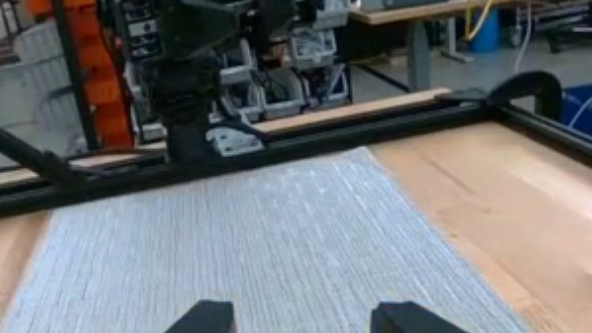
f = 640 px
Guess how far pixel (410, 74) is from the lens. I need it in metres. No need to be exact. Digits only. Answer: 2.73
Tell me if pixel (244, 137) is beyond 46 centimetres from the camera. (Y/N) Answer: Y
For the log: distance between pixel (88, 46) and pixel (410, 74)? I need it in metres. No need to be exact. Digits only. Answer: 1.34
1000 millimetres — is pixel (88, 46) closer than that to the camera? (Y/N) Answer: N
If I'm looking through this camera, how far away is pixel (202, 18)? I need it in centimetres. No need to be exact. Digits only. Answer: 53
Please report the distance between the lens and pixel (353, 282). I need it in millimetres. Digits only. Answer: 479
